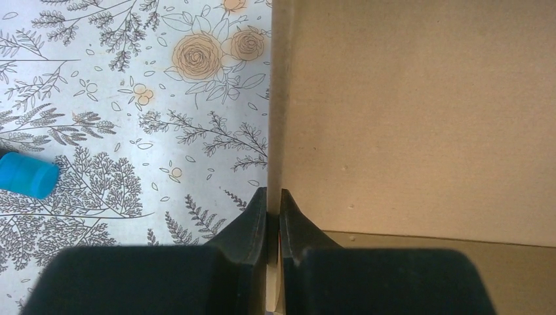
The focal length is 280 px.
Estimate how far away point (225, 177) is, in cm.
21.3
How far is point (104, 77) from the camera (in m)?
0.22
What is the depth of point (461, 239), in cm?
20.8
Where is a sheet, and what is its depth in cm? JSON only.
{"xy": [134, 75], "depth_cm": 21.9}
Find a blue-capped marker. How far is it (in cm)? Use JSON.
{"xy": [27, 174], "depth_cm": 19.3}
